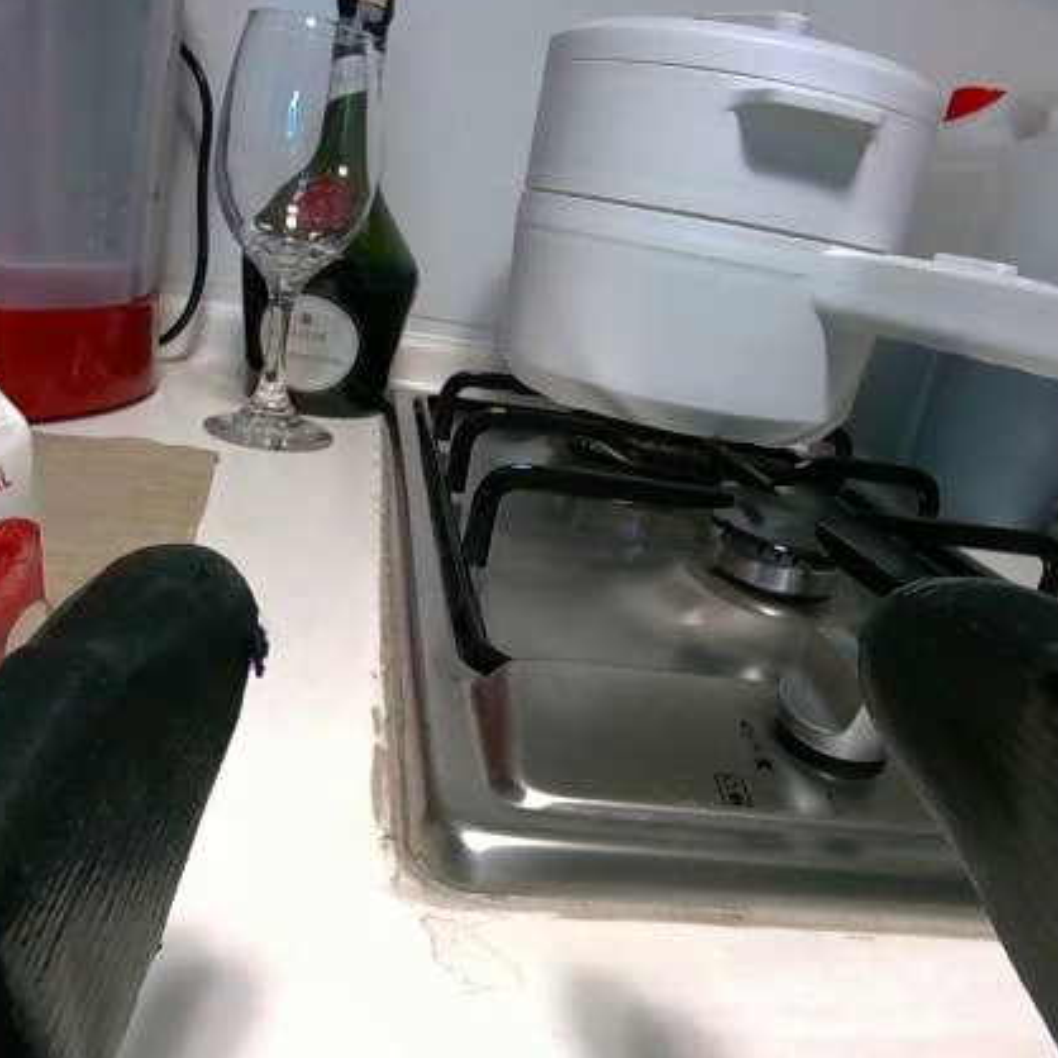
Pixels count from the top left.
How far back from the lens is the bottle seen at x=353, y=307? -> Estimated at 55.4 cm.
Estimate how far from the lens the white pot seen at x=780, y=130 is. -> It's 42.0 cm away.
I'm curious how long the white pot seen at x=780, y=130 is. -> I'd guess 17.3 cm.
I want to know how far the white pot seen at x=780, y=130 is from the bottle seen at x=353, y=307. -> 24.0 cm or so.
